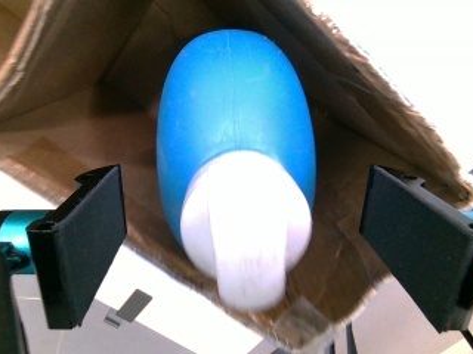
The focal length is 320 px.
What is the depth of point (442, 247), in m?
0.071
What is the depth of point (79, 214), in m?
0.071
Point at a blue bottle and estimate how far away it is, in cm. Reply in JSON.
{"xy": [247, 241], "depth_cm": 6.9}
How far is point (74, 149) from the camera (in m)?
0.133
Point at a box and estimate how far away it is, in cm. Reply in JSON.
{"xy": [53, 64], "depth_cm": 11.7}
